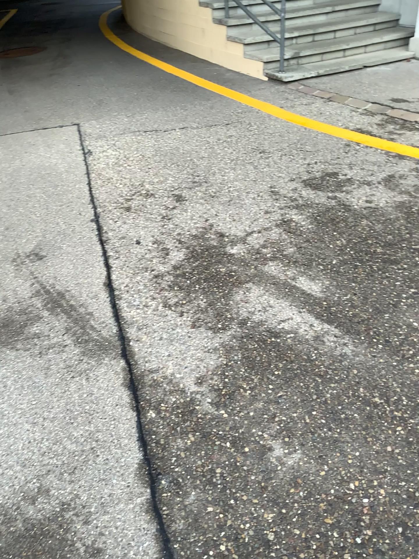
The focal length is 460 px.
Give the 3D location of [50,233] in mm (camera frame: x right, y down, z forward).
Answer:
(-932, -234, 2721)

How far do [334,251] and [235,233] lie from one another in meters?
0.55

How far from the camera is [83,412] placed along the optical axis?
171cm

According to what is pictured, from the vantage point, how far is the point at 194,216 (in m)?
2.78

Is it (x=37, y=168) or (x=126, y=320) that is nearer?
(x=126, y=320)

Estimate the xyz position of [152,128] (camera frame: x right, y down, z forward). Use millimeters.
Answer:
(-478, -1238, 3959)

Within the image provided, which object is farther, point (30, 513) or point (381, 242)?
point (381, 242)

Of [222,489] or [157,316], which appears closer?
[222,489]

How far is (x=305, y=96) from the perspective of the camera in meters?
4.49

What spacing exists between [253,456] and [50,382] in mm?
853

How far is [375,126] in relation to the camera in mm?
3750

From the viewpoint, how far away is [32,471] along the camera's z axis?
1.54 m

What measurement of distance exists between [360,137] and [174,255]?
6.59ft

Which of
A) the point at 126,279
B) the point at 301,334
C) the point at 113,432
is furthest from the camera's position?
the point at 126,279

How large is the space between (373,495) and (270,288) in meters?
1.03

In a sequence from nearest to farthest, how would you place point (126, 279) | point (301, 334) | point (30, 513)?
point (30, 513), point (301, 334), point (126, 279)

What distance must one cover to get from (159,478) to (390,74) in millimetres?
4818

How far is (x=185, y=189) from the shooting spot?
10.0 ft

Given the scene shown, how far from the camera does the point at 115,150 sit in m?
3.63

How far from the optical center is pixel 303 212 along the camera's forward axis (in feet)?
9.02

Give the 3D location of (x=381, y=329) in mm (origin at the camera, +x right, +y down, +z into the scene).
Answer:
(725, 235, 1933)

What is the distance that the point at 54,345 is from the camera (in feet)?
6.56

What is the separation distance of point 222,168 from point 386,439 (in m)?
2.23
